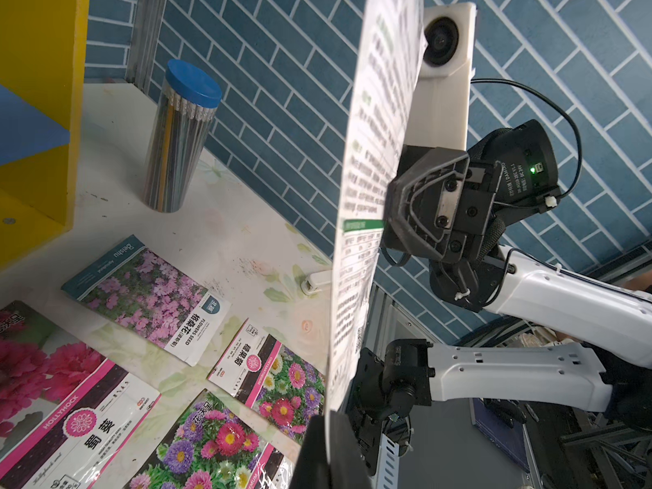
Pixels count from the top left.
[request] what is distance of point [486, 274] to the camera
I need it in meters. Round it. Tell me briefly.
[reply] Estimated at 0.27 m.
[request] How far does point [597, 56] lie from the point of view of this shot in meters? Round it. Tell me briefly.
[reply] Point [597, 56] sits about 0.44 m away.
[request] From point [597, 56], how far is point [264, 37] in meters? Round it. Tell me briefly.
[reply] 0.56 m or so.
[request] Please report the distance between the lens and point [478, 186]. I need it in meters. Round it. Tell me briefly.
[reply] Point [478, 186] sits about 0.18 m away.
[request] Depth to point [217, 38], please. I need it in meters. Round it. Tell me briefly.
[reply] 0.58 m, roughly.
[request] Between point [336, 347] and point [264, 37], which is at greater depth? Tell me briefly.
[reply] Point [264, 37], by depth.
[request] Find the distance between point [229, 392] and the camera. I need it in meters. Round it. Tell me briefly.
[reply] Approximately 0.35 m.
